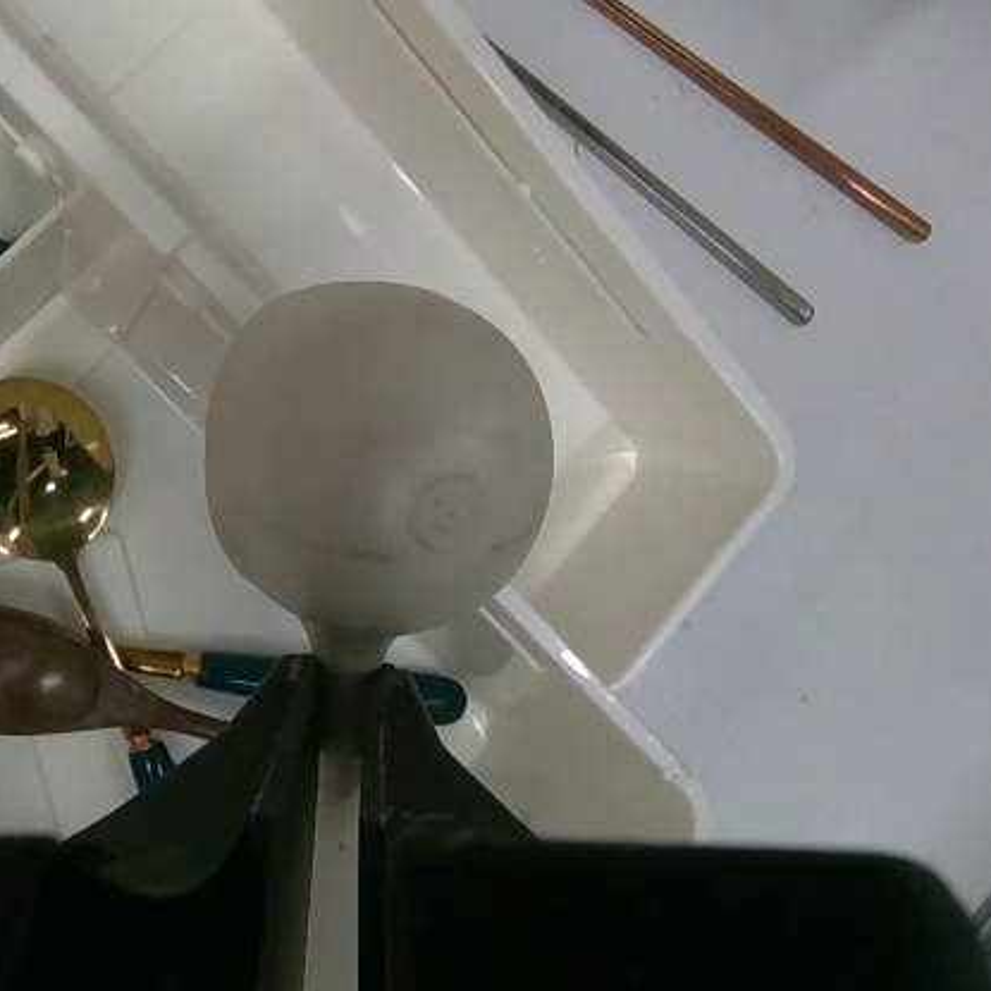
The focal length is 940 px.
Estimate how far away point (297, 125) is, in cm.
26.4
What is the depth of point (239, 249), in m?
0.26
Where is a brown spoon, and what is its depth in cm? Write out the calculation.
Position in the image: (3, 669)
Edge pixels: (61, 732), (62, 627)
Size in pixels = √((62 − 61)² + (732 − 627)²) = 105 px
True size ≈ 2.7 cm
Distance from the camera = focal length × true size / size in pixels = 940 × 2.7 / 105 = 24.2 cm
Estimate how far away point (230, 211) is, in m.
0.26
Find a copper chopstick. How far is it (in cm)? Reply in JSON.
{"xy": [879, 201], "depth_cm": 33.4}
